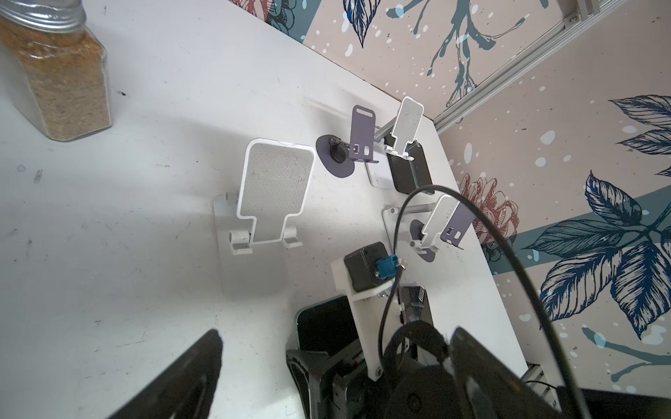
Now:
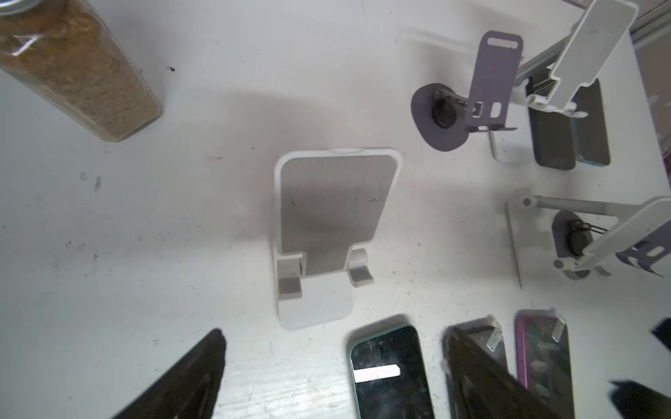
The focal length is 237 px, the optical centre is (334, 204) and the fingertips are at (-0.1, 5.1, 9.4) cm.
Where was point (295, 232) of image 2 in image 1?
[252, 197]
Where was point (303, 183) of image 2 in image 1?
[261, 160]
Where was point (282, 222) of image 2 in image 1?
[244, 188]
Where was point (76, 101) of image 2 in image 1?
[57, 98]
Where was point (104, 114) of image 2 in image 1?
[70, 114]
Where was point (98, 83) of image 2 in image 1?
[82, 89]
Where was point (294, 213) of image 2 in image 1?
[253, 181]
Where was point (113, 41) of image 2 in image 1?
[106, 64]
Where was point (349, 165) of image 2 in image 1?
[288, 153]
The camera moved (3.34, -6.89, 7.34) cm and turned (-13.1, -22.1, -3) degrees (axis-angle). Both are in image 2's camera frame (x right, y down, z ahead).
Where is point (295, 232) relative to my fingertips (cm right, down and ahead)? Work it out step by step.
Match in image 1: (252, 197)
Lens distortion: small
Corrected for the turn = (252, 197) rotated by (13.1, 22.1, 3) degrees = (348, 141)
Shift in y = 141 − 232 = -91 px
Pixels from centre = 141 − 204 = -63 px
Depth = (focal length × move down − pixels from centre × move ahead) / shift = (237 × (-6.89) − (-63) × 7.34) / (-91) = (-1632.93 − (-462.42)) / (-91) = -1170.51 / (-91) = 12.9 cm
Right of the camera = (x − centre x) × depth / focal length = (295 − 334) × 12.9 / 237 = -2.1 cm
Down from the camera = (y − centre y) × depth / focal length = (232 − 204) × 12.9 / 237 = 1.5 cm
Offset = (right, down, depth) − fingertips = (-2.1, 1.5, 12.9) − (-0.1, 5.1, 9.4) = (-2.0, -3.6, 3.5) cm
Between the fingers? no
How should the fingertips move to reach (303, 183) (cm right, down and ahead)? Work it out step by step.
Match in image 1: (261, 160)
Lens distortion: small
Corrected for the turn = (261, 160) rotated by (13.1, 22.1, 3) degrees = (357, 101)
Shift in y = 101 − 183 = -82 px
Pixels from centre = 101 − 204 = -103 px
Depth = (focal length × move down − pixels from centre × move ahead) / shift = (237 × (-6.89) − (-103) × 7.34) / (-82) = (-1632.93 − (-756.02)) / (-82) = -876.91 / (-82) = 10.7 cm
Right of the camera = (x − centre x) × depth / focal length = (303 − 334) × 10.7 / 237 = -1.4 cm
Down from the camera = (y − centre y) × depth / focal length = (183 − 204) × 10.7 / 237 = -0.9 cm
Offset = (right, down, depth) − fingertips = (-1.4, -0.9, 10.7) − (-0.1, 5.1, 9.4) = (-1.3, -6.0, 1.3) cm
Between the fingers? no
